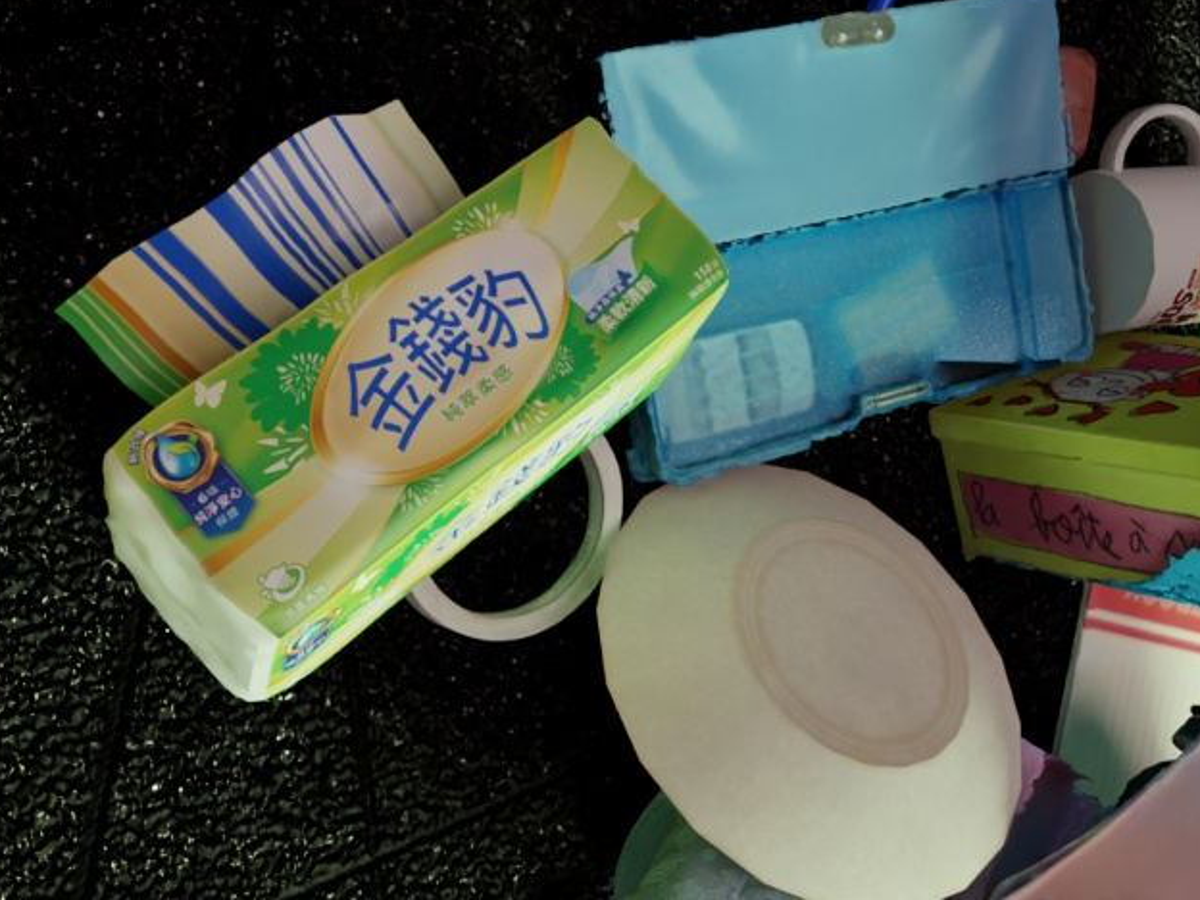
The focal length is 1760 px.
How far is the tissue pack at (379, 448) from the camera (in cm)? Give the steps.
Edge pixels: (171, 626), (725, 262)
True span ≈ 21.9 cm
Span in the image = √((725 - 171)² + (626 - 262)²) = 663 px
Distance from the camera = focal length × true span / span in the image = 1760 × 21.9 / 663 = 58.1 cm
